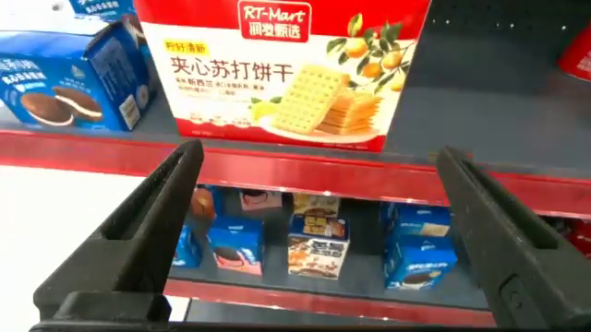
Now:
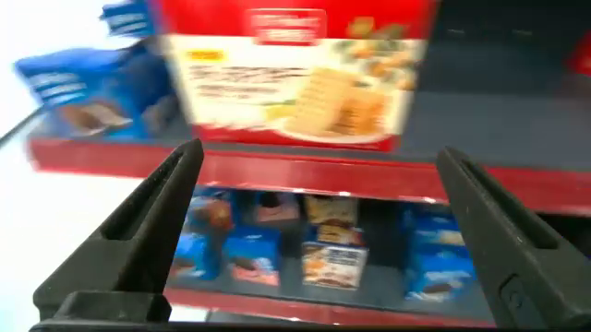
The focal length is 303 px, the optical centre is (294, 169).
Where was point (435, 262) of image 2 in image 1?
[417, 253]
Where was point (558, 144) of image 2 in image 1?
[542, 146]
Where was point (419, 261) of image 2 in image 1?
[401, 252]
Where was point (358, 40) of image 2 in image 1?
[352, 38]
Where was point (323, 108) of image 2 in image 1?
[312, 107]
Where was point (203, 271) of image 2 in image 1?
[184, 260]
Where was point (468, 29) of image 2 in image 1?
[459, 20]
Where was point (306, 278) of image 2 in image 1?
[289, 268]
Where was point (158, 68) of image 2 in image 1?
[133, 57]
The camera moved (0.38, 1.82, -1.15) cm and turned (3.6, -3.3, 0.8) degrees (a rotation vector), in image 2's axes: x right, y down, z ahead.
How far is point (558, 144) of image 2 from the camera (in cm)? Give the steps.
Same point in image 1: (542, 146)
Lens distortion: small
Corrected for the turn = (542, 146) rotated by (-3.6, 3.3, -0.8) degrees = (571, 161)
Shift in y = 161 − 144 = 17 px
Pixels from centre = 161 − 169 = -8 px
Depth = (focal length × move down − pixels from centre × move ahead) ÷ shift = (303 × 1.82 − (-8) × (-1.15)) ÷ 17 = (551.46 − 9.2) ÷ 17 = 542.26 ÷ 17 = 31.9 cm
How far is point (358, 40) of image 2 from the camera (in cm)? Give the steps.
Same point in image 1: (352, 38)
Lens distortion: small
Corrected for the turn = (352, 38) rotated by (-3.6, 3.3, -0.8) degrees = (367, 58)
Shift in y = 58 − 40 = 18 px
Pixels from centre = 58 − 169 = -111 px
Depth = (focal length × move down − pixels from centre × move ahead) ÷ shift = (303 × 1.82 − (-111) × (-1.15)) ÷ 18 = (551.46 − 127.65) ÷ 18 = 423.81 ÷ 18 = 23.5 cm
